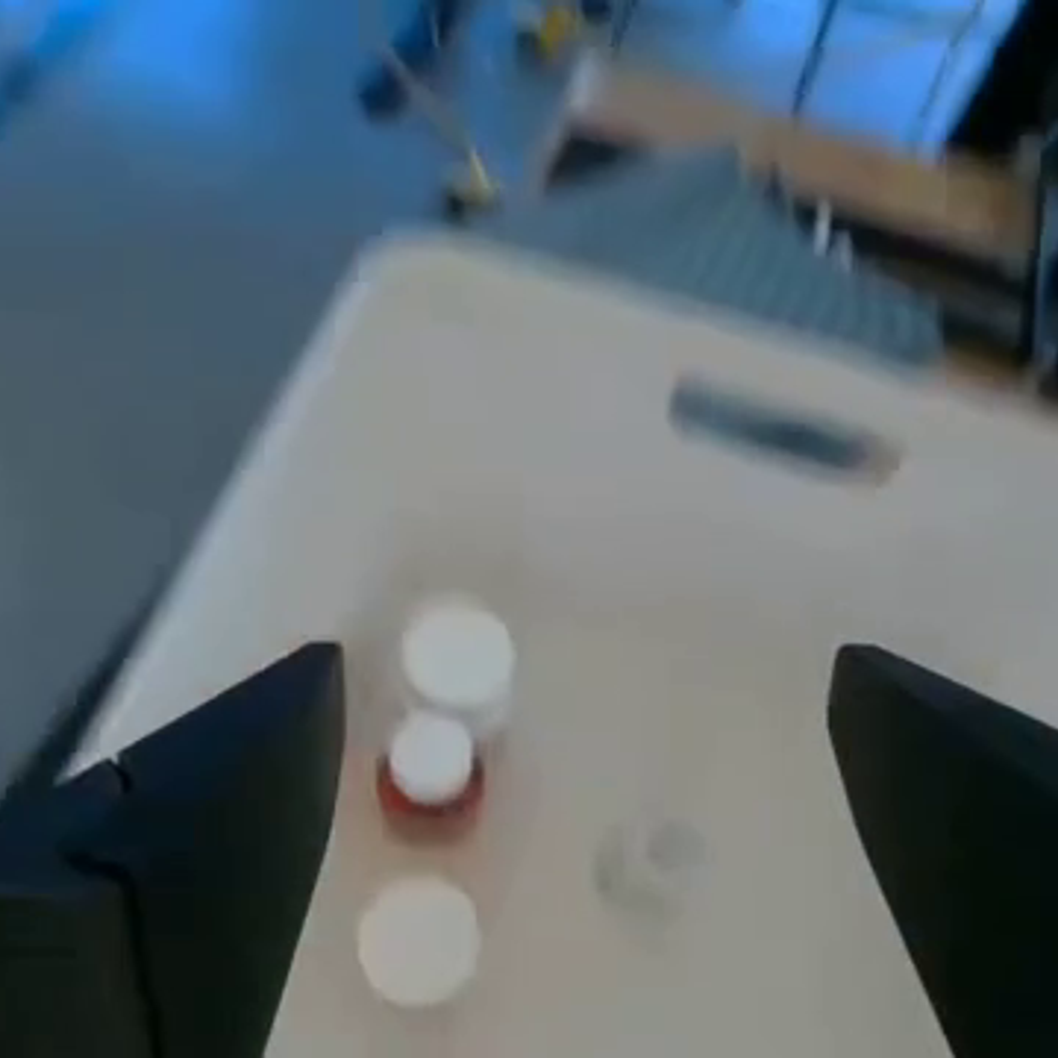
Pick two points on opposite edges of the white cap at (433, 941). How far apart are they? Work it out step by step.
Actual size ≈ 4.4 cm
Edge pixels: (360, 941), (480, 941)
Apparent size = 480 − 360 = 120 px
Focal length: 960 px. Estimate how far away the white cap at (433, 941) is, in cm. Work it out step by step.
Depth = focal length × actual size / apparent size = 960 × 4.4 / 120 = 35.2 cm
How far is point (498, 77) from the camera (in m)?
2.02
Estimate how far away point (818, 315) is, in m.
0.54
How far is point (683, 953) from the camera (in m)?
0.41
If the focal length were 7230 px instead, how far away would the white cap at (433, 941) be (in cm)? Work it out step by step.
Depth = focal length × actual size / apparent size = 7230 × 4.4 / 120 = 265.1 cm
